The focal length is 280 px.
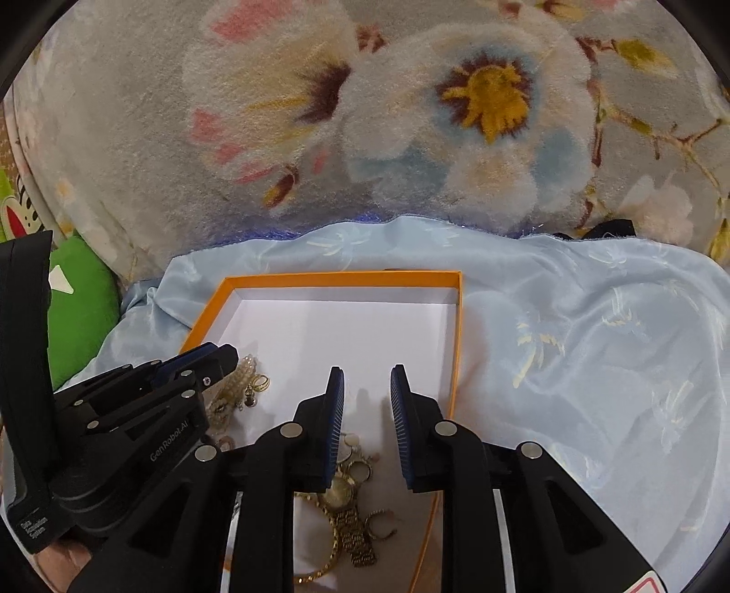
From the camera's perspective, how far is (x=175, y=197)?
253 millimetres

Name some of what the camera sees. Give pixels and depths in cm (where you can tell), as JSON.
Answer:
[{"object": "blue satin cloth", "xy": [570, 342], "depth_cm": 14.3}, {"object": "pearls", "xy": [237, 378]}, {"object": "gold watch", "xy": [340, 494], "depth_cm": 12.3}]

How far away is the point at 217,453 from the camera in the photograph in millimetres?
62

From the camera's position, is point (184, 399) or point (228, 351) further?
point (228, 351)

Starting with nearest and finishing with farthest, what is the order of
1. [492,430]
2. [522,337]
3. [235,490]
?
1. [235,490]
2. [492,430]
3. [522,337]

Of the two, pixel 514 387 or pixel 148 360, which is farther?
pixel 148 360

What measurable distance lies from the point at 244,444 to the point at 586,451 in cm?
21.1

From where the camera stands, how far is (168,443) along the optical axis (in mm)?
73

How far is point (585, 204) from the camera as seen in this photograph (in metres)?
0.20

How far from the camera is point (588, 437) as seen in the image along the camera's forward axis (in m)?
0.11

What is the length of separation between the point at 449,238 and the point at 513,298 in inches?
2.48

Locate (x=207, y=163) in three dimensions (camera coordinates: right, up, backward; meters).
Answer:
(-0.156, 0.141, -0.219)

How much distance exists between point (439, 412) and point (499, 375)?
80 mm

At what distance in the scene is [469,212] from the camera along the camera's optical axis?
0.740 feet

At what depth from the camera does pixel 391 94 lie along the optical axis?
0.16 meters

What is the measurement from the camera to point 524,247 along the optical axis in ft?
0.59

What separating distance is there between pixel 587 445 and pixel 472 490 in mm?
114

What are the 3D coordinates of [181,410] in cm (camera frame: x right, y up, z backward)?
(-6.7, -3.8, -8.2)
